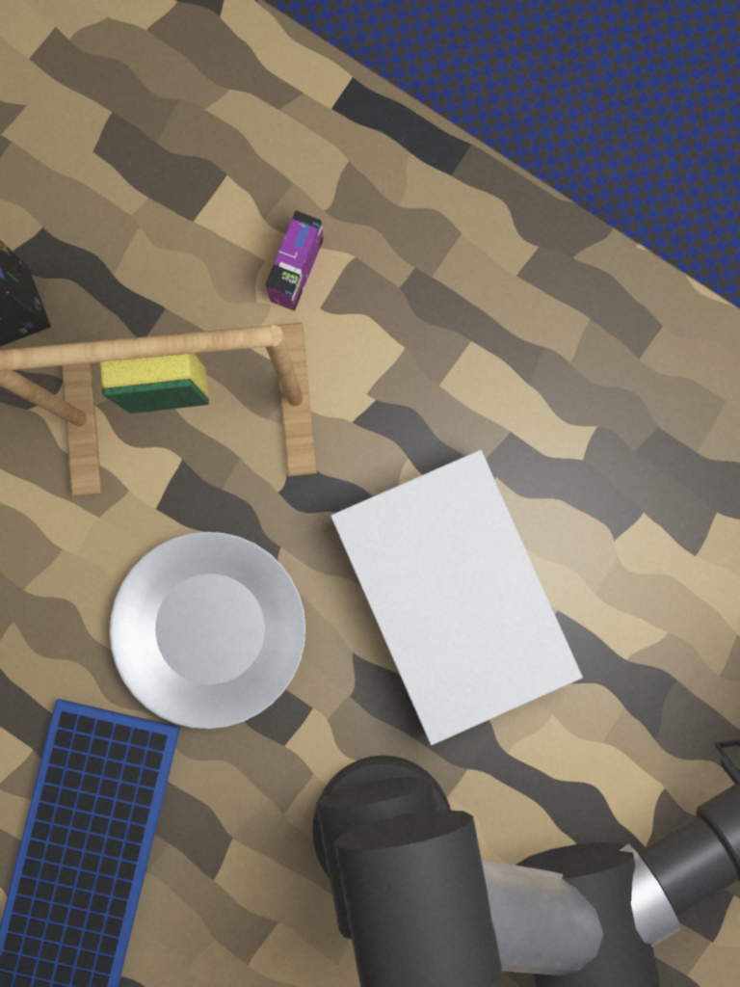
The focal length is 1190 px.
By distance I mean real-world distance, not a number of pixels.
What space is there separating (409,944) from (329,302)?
669 millimetres

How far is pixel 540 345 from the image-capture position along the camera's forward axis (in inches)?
49.78

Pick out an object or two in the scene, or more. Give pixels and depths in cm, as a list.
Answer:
- plate (207, 629): 123.7 cm

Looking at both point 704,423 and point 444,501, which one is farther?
point 704,423

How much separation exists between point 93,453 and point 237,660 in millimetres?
262

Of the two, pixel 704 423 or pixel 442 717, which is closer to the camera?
pixel 442 717

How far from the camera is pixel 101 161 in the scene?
1273 millimetres

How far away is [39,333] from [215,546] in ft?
0.967

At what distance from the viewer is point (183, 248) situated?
126.8 centimetres

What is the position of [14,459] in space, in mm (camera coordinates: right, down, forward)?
(-373, -36, 1251)

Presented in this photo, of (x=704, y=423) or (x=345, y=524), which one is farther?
(x=704, y=423)

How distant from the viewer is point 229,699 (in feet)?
4.020

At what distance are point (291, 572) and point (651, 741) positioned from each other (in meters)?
0.414

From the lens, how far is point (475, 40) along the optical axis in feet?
6.601

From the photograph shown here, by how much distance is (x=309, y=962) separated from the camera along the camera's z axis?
4.001 feet

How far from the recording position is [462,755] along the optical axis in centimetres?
123.5

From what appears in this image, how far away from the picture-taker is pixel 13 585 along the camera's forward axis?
124.2 cm

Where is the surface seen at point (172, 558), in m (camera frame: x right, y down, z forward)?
(-0.204, 0.067, 1.231)
